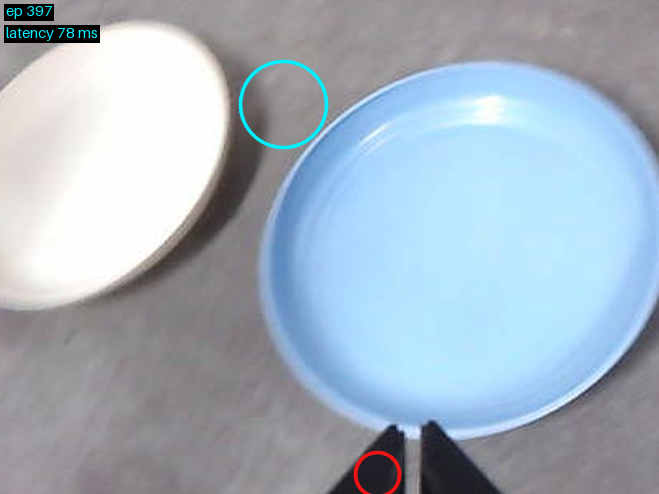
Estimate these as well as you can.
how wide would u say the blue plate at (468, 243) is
7.8 inches.
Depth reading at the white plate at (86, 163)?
18.8 inches.
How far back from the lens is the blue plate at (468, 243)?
14.6 inches.
